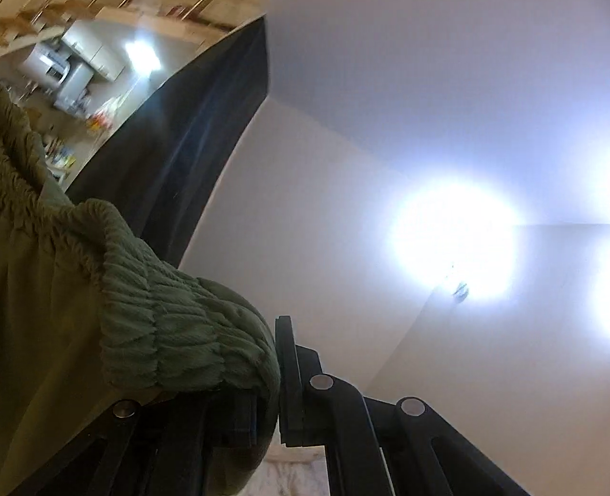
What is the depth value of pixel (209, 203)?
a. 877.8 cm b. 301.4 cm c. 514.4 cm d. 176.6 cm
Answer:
d. 176.6 cm
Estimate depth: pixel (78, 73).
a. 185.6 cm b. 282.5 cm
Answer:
a. 185.6 cm
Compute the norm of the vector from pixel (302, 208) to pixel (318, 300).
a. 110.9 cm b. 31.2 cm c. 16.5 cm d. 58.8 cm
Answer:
d. 58.8 cm
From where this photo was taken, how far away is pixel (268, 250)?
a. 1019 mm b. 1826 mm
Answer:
b. 1826 mm
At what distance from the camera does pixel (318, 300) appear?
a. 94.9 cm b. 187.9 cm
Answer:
b. 187.9 cm
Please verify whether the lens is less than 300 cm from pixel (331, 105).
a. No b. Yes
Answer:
b. Yes
